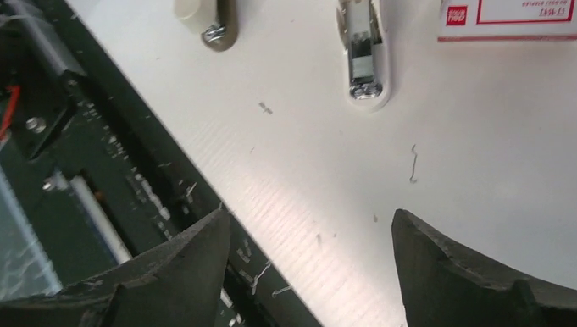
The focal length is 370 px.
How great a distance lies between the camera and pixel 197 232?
0.11 m

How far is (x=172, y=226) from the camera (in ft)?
0.89

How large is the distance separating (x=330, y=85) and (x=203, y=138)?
0.330ft

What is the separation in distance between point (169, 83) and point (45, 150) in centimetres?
14.1

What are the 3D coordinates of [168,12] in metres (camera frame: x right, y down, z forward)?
(-0.095, -0.120, 0.301)

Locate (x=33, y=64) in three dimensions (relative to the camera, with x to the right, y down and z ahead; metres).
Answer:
(-0.230, -0.089, 0.348)

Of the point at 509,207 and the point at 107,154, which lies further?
the point at 107,154

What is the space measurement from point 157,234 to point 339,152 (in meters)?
0.15

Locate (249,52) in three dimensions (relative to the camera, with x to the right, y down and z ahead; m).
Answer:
(-0.027, -0.078, 0.262)

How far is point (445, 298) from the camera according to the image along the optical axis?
0.09m

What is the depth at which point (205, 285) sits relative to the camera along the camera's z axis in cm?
11.2

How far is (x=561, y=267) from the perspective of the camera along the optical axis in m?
0.17

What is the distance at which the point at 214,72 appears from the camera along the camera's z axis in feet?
0.90

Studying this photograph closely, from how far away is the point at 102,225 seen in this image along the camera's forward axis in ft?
0.98

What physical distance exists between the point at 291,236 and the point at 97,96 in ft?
0.73

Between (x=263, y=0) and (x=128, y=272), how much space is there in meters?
0.23

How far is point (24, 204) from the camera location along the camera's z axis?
341mm

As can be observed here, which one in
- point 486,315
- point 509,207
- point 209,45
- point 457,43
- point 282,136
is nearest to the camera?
point 486,315

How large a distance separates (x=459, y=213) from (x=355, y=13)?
0.13 meters

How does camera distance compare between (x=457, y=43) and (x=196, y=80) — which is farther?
(x=196, y=80)

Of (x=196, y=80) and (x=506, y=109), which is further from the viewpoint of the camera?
(x=196, y=80)

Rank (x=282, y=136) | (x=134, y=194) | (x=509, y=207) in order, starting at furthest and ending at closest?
(x=134, y=194) > (x=282, y=136) > (x=509, y=207)

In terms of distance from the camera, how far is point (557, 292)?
0.211 ft
